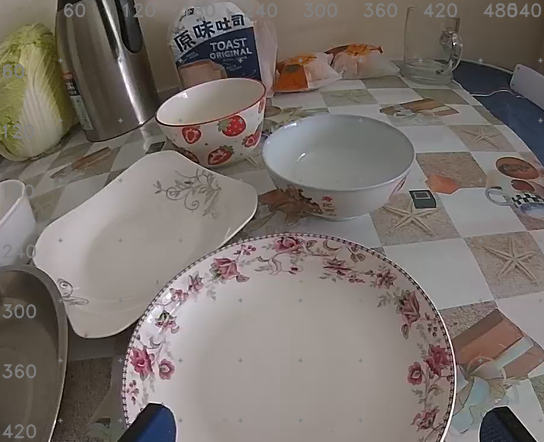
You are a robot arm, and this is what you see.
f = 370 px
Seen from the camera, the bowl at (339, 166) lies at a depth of 30.8 cm.
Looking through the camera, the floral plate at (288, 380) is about 19.3 cm away.
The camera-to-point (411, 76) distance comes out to 51.7 cm.
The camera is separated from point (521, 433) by 6.5 cm.
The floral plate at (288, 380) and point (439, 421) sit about 8.8 cm from each other.
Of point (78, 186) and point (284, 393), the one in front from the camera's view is point (284, 393).
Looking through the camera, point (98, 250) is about 30.1 cm away.
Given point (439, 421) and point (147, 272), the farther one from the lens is point (147, 272).
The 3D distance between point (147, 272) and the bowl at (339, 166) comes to 17.8 cm.
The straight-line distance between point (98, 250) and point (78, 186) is 15.2 cm.
